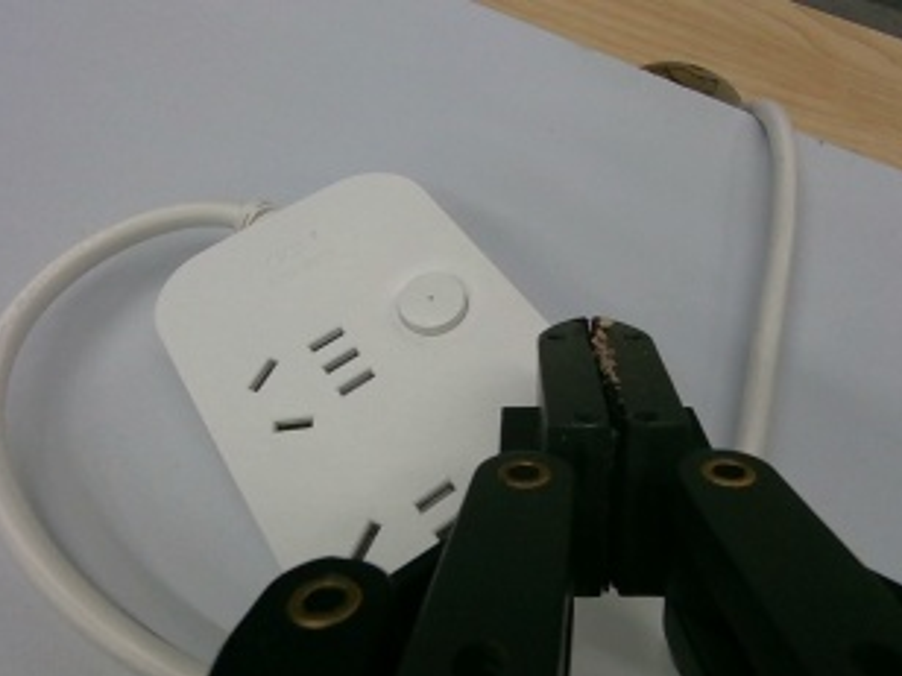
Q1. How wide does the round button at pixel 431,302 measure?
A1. Something like 0.6 inches.

